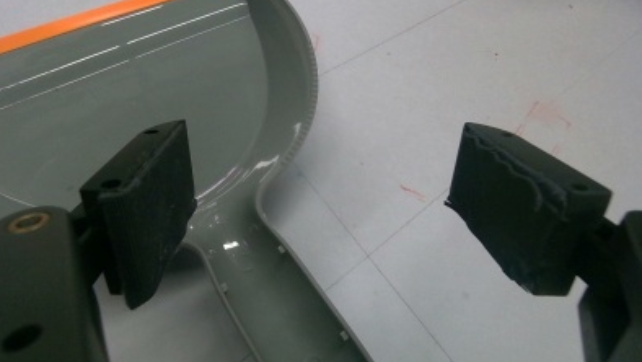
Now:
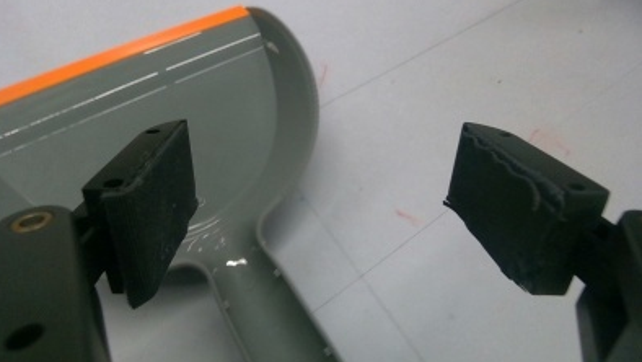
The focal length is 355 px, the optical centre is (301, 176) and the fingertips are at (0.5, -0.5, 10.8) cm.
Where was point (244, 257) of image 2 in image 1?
[242, 237]
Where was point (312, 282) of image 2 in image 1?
[315, 264]
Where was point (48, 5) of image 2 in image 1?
out of view
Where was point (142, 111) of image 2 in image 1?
[107, 85]
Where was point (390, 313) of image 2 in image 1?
[401, 295]
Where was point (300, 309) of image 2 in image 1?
[311, 290]
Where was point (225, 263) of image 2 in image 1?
[222, 245]
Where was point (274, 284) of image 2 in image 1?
[276, 266]
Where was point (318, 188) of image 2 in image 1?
[316, 162]
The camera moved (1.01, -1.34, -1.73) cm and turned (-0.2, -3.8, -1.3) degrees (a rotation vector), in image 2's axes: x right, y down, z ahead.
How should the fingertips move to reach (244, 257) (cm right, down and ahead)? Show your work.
Match in image 1: (242, 237)
Lens distortion: small
With the camera's turn undone = (242, 237) rotated by (0.2, 3.8, 1.3) degrees = (265, 234)
Shift in y = 234 - 257 = -23 px
Pixels from centre = 234 - 176 = 58 px
Depth = (focal length * move down - pixels from centre * move ahead) / shift = (355 * (-1.34) - 58 * (-1.73)) / (-23) = (-475.7 - (-100.34)) / (-23) = -375.36 / (-23) = 16.3 cm
Right of the camera = (x - centre x) * depth / focal length = (244 - 301) * 16.3 / 355 = -2.6 cm
Down from the camera = (y - centre y) * depth / focal length = (257 - 176) * 16.3 / 355 = 3.7 cm
From the fingertips = (right, down, depth) - fingertips = (-2.6, 3.7, 16.3) - (0.5, -0.5, 10.8) = (-3.1, 4.2, 5.5) cm
Is that point where the fingertips would close? no
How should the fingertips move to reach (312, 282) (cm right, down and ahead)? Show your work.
Match in image 1: (315, 264)
Lens distortion: small
With the camera's turn undone = (315, 264) rotated by (0.2, 3.8, 1.3) degrees = (337, 264)
Shift in x = 337 - 312 = 25 px
Pixels from centre = 337 - 301 = 36 px
Depth = (focal length * move right - pixels from centre * move ahead) / shift = (355 * 1.01 - 36 * (-1.73)) / 25 = (358.55 - (-62.28)) / 25 = 420.83 / 25 = 16.8 cm
Right of the camera = (x - centre x) * depth / focal length = (312 - 301) * 16.8 / 355 = 0.5 cm
Down from the camera = (y - centre y) * depth / focal length = (282 - 176) * 16.8 / 355 = 5.0 cm
From the fingertips = (right, down, depth) - fingertips = (0.5, 5.0, 16.8) - (0.5, -0.5, 10.8) = (0.0, 5.5, 6.0) cm
Is that point where the fingertips would close? no
